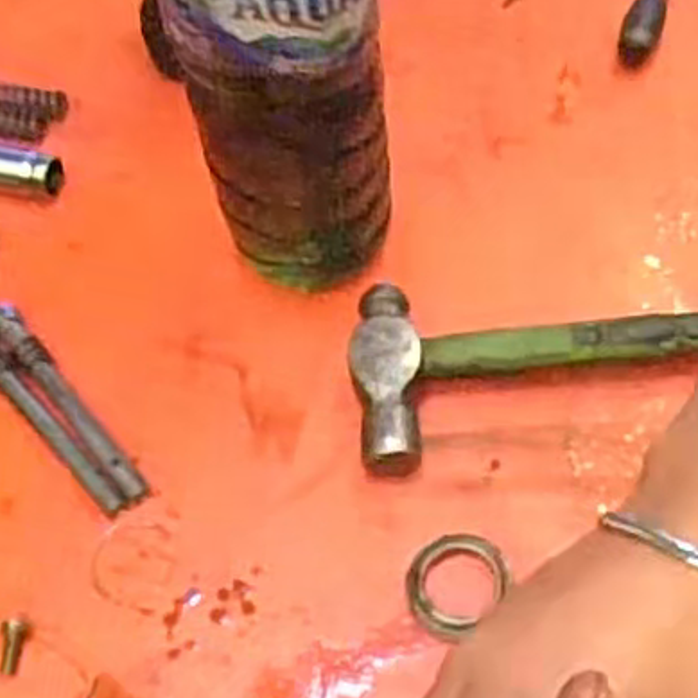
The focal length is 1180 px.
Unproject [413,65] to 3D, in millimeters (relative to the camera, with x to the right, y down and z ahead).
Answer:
(40, -175, 719)

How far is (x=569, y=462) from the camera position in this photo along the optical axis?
0.59 meters

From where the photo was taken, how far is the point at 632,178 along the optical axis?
2.212 feet

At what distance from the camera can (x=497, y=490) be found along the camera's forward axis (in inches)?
23.16

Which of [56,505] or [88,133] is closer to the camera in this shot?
[56,505]

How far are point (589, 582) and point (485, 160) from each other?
15.64 inches

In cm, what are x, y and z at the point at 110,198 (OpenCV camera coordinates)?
(-13.9, -8.9, 70.4)

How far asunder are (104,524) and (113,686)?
7.8 centimetres

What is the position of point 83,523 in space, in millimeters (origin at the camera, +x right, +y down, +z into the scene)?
(-129, 85, 596)

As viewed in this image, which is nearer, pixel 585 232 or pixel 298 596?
pixel 298 596

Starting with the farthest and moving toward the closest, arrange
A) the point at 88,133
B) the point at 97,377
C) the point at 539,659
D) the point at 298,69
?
the point at 88,133, the point at 97,377, the point at 298,69, the point at 539,659

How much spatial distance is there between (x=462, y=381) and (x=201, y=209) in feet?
0.62

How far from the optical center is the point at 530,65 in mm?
725

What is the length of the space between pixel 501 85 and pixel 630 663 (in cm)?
46.9

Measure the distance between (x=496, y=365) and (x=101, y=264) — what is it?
0.773ft

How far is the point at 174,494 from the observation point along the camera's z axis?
604 mm

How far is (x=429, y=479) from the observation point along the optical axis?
0.59 meters

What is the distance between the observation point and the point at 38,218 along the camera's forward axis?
2.298 ft

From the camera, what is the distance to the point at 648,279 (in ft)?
2.11

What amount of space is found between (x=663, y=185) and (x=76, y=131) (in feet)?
1.18

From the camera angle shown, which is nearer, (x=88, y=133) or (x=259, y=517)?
(x=259, y=517)

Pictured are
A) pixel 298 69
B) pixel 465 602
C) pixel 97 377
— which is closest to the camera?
pixel 298 69

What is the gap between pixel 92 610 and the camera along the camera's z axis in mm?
576
